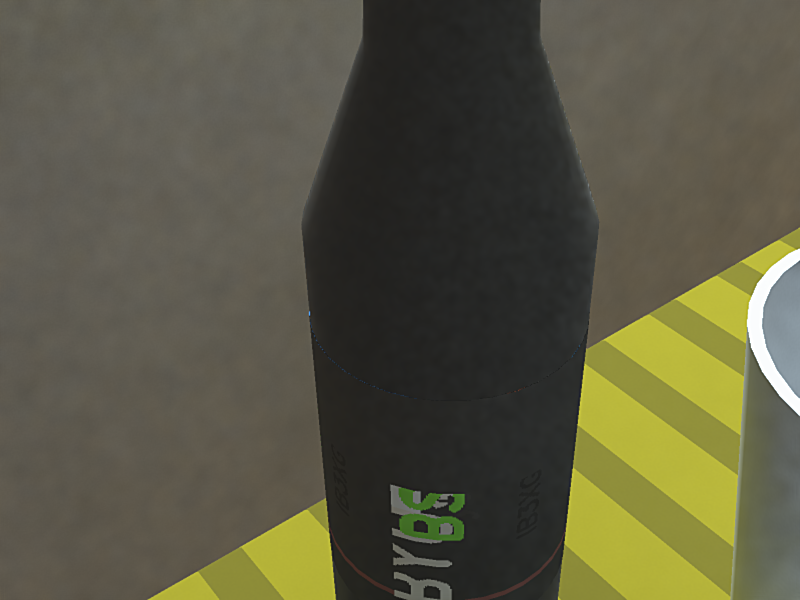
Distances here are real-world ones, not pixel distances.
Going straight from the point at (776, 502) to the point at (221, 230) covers 16.4 inches.
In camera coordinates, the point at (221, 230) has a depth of 23.8 inches.
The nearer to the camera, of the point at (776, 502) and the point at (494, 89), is the point at (494, 89).
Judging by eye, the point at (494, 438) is 8.7 inches from the camera.
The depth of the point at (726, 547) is 12.9 inches.
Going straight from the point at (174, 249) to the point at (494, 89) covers 16.8 inches.
